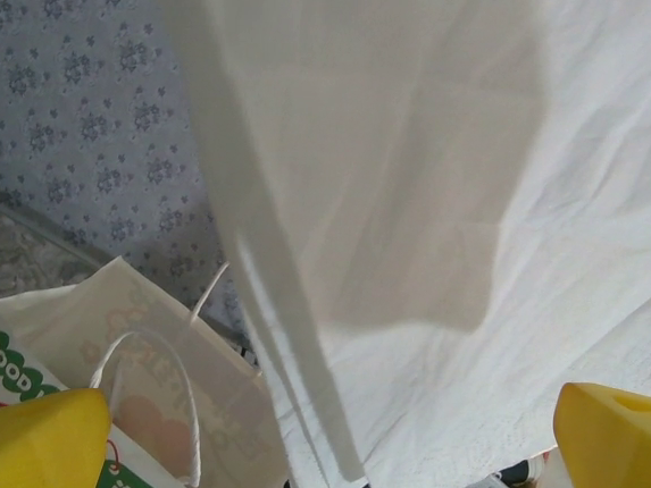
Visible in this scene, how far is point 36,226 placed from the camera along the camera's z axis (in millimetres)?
714

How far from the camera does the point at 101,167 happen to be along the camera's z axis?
71.5cm

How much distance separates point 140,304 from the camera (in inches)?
13.79

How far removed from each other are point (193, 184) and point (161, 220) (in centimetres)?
8.9

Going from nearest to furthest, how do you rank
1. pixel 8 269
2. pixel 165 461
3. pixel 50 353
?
pixel 50 353 < pixel 165 461 < pixel 8 269

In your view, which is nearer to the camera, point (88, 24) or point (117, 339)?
point (117, 339)

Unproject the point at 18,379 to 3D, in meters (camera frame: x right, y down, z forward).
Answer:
(-0.167, 0.074, 0.239)

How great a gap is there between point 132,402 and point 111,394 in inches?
0.78

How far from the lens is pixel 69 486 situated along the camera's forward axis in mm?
82

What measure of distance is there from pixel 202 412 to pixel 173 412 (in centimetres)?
2.8

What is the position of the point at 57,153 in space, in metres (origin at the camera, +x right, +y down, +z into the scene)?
(-0.429, -0.144, 0.704)

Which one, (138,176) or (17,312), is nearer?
(17,312)

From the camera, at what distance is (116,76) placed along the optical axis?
0.656 metres

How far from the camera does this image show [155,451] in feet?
1.261

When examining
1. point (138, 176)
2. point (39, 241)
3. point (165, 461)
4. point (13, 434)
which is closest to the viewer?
point (13, 434)

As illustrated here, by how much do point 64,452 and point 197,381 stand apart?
0.296m

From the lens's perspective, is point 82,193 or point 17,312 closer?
point 17,312

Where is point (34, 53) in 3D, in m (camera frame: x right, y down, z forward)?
(-0.424, -0.277, 0.639)

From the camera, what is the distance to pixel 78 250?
2.418 ft

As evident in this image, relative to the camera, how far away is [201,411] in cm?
36.5

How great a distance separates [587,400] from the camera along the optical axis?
0.084 metres

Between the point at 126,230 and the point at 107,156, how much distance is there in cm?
13.2

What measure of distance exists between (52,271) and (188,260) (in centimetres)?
21.6
